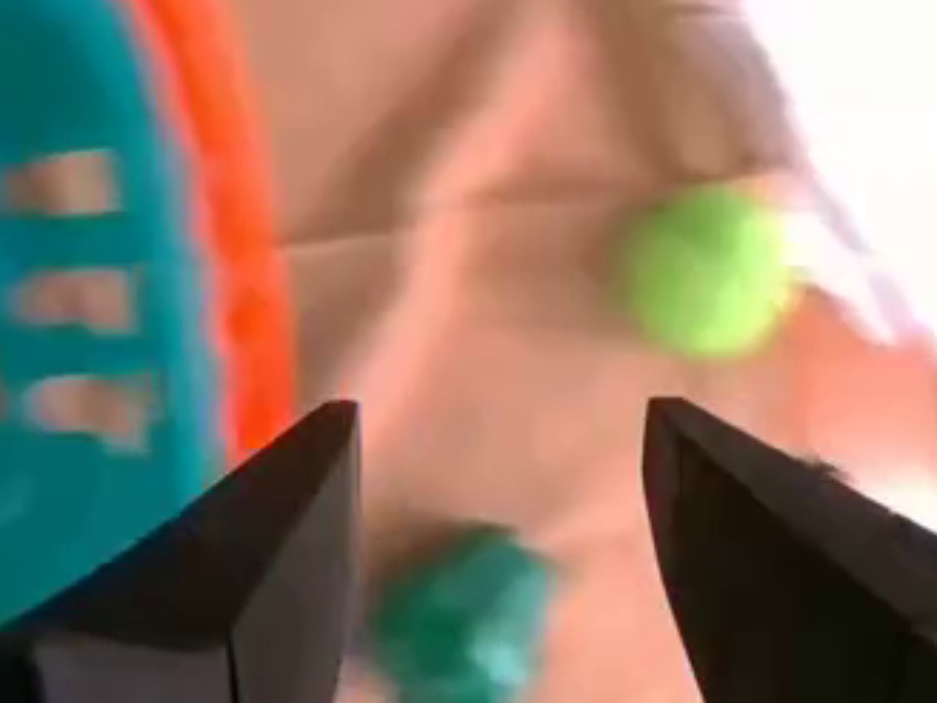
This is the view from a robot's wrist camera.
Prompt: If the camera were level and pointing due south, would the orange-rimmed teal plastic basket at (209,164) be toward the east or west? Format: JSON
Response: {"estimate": "east"}

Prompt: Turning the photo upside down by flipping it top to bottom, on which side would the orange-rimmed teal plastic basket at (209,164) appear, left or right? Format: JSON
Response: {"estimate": "left"}

